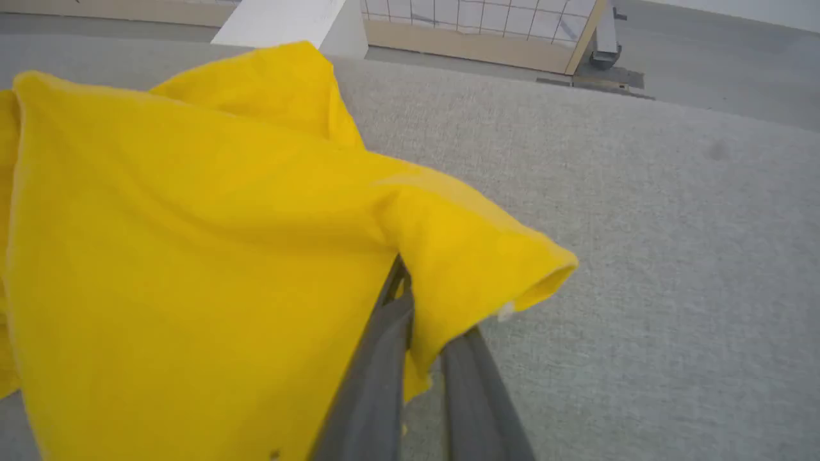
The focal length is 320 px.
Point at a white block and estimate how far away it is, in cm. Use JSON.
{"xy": [288, 22], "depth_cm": 59.0}
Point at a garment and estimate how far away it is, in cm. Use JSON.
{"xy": [193, 256], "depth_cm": 16.2}
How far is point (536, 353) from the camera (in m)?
0.14
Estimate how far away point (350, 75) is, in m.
0.23
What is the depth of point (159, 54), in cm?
25.4
